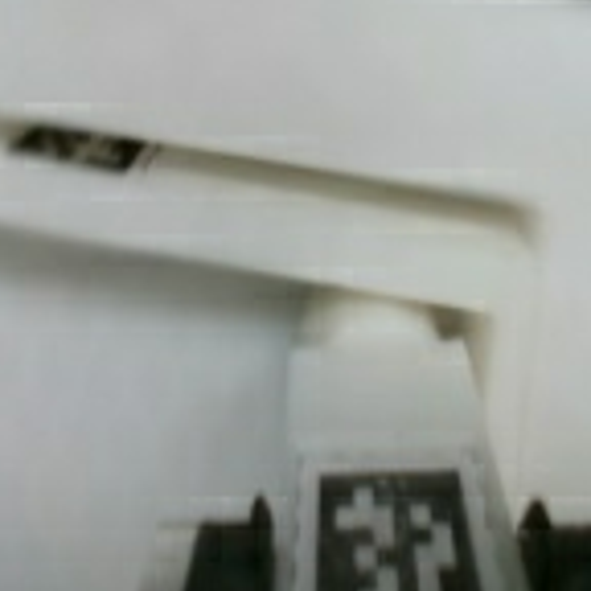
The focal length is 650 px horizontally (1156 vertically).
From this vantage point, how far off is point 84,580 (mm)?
About 152 mm from the camera.
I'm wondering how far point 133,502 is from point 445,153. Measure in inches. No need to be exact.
Estimated: 3 in.
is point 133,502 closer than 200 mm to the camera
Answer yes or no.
Yes.
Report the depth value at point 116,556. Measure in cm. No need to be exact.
About 15 cm.
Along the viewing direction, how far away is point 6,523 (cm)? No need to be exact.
I'd say 15 cm.
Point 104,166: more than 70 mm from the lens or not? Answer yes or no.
Yes.
